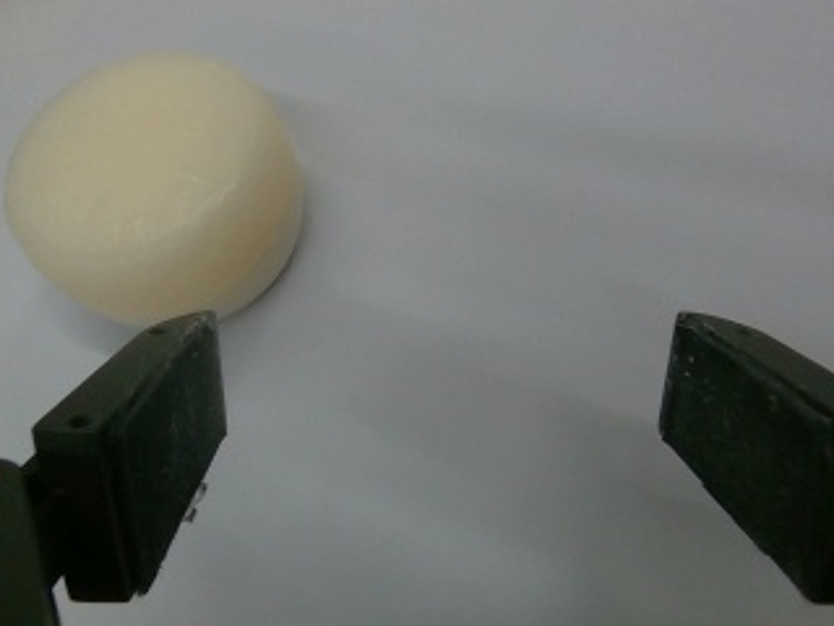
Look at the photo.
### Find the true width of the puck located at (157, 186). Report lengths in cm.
7 cm

